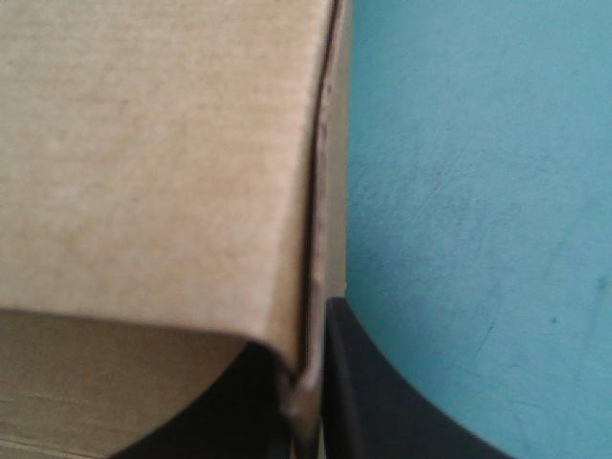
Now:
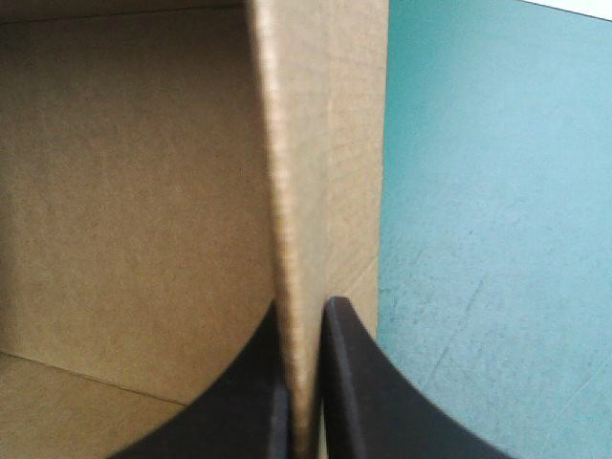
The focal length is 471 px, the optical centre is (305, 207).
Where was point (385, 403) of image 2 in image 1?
on the gripper
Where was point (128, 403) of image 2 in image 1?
out of view
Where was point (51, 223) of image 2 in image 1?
out of view
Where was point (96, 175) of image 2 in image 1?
out of view
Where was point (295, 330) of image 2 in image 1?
moved
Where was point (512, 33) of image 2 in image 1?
out of view
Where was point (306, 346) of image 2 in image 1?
moved
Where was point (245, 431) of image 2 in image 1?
on the gripper
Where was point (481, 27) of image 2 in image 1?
out of view
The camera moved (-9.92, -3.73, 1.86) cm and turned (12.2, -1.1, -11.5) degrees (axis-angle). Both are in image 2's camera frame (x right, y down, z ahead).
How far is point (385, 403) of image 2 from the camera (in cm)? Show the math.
In image 1: it moves with the camera, so can't triangulate
Estimated depth ≈ 7.4 cm
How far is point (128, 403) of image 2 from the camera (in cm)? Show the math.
In image 1: out of view, so can't triangulate
Estimated depth ≈ 20.5 cm
